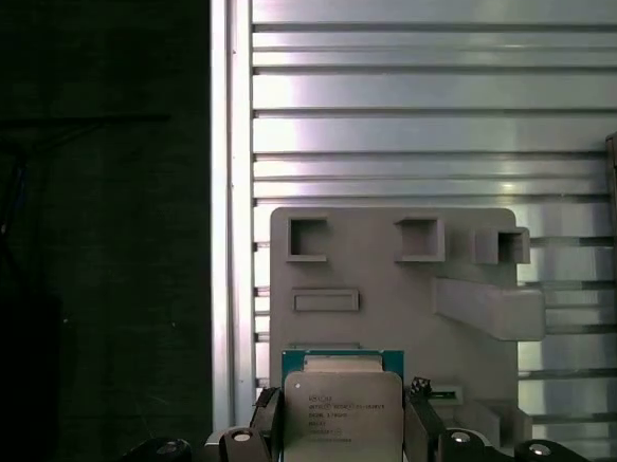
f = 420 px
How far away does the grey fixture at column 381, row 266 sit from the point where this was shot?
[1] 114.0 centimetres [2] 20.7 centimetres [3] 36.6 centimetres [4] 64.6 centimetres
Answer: 3
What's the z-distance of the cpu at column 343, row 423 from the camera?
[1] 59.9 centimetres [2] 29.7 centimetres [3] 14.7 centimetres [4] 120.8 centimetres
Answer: 3
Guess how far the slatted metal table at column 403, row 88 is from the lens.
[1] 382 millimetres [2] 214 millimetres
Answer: 1
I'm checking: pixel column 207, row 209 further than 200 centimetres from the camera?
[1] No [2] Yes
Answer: 1
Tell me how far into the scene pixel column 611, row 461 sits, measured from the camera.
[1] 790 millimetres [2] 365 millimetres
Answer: 2
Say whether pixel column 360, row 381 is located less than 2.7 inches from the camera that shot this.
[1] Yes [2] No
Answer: 2
